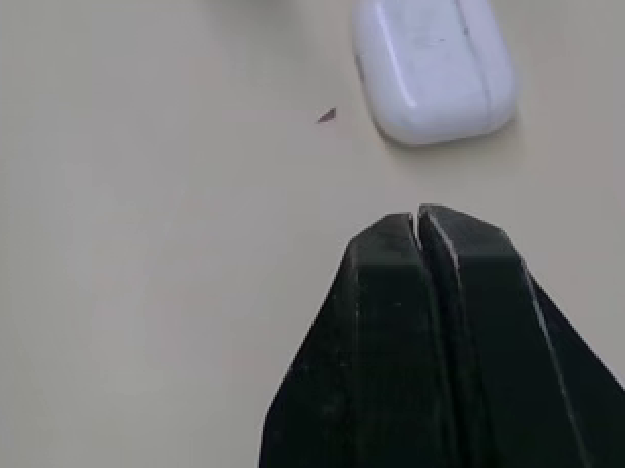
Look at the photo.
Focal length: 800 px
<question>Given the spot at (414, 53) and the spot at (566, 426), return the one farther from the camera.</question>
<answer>spot at (414, 53)</answer>
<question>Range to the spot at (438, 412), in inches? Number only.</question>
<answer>2.5</answer>
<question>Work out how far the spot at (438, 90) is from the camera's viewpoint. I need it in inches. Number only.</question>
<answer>8.6</answer>
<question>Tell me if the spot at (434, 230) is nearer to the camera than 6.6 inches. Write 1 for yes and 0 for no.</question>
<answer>1</answer>
